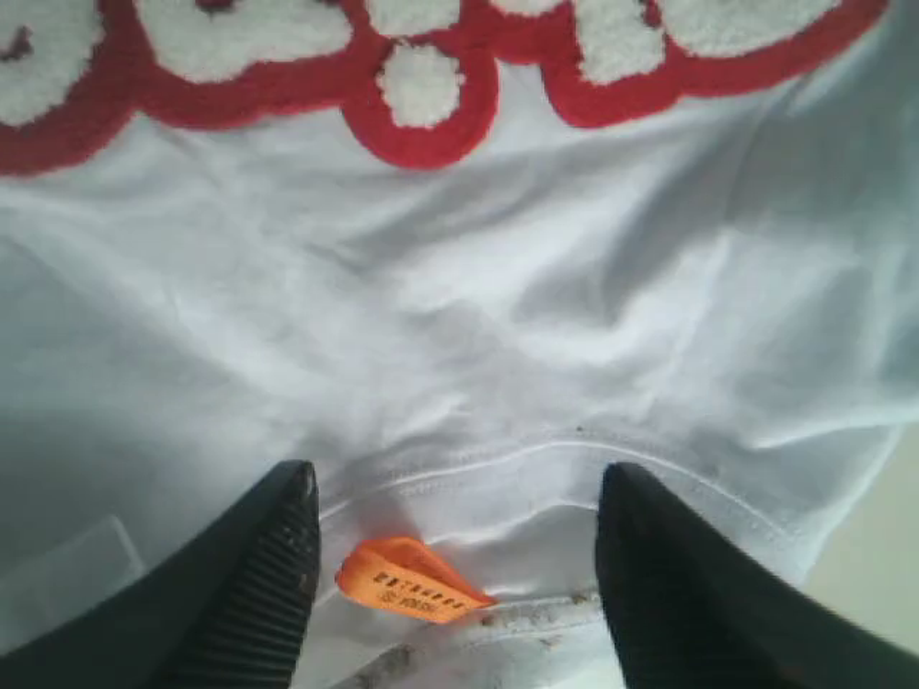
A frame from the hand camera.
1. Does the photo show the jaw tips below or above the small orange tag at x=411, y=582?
above
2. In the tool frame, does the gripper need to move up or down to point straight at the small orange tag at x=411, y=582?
down
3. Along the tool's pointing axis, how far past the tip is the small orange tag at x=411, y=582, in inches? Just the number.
1.4
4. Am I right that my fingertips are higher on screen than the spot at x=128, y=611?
yes
